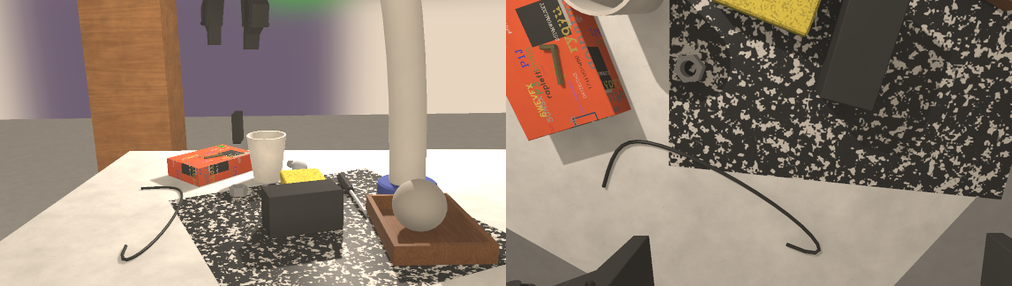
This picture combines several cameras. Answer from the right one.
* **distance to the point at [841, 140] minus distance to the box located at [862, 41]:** 3.2in
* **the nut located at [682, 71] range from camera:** 12.6in
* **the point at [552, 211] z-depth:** 15.5in
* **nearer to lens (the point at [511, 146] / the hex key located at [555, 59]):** the hex key located at [555, 59]
